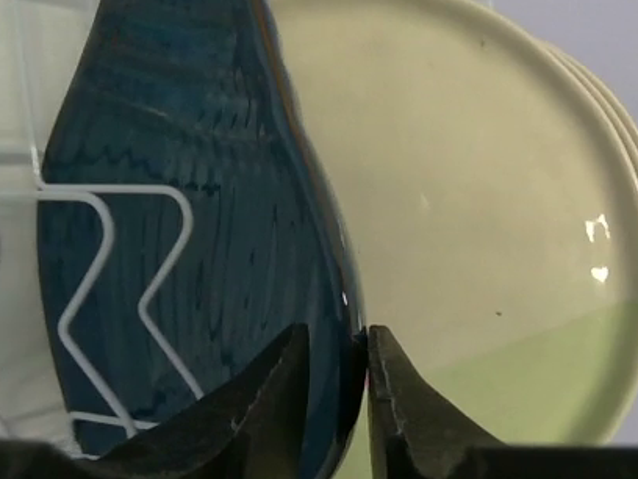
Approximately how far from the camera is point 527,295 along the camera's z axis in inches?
8.59

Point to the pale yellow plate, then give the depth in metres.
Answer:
[504, 219], 0.219 metres

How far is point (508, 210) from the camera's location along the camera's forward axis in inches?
8.59

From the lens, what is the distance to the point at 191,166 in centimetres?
17.4

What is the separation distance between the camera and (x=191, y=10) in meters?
0.165

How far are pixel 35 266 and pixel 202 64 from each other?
0.128 m

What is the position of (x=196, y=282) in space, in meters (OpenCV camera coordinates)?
(-0.035, 0.012, 0.179)

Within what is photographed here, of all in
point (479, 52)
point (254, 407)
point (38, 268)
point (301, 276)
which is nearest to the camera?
point (254, 407)

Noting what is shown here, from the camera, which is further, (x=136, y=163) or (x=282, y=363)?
(x=136, y=163)

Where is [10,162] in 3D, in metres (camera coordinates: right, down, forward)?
(-0.116, -0.029, 0.240)

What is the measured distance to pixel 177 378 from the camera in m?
0.190

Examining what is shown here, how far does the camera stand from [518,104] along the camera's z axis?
0.211 m

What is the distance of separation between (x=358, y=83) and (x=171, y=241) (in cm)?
8.9

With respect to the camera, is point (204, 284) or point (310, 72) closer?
point (204, 284)

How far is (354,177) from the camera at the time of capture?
0.750 feet

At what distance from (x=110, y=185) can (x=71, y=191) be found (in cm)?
2.4

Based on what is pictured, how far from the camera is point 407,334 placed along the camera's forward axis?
0.755ft

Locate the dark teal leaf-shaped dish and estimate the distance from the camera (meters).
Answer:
[189,188], 0.175 meters

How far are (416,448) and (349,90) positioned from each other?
0.168 metres
